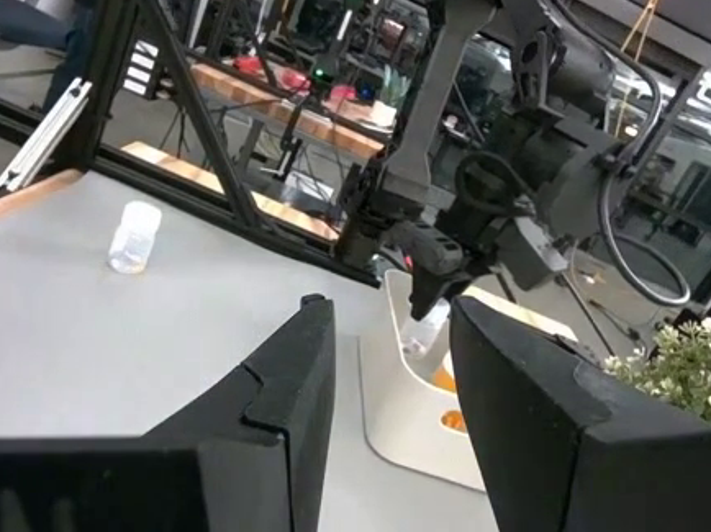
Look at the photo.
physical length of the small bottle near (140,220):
6.9 centimeters
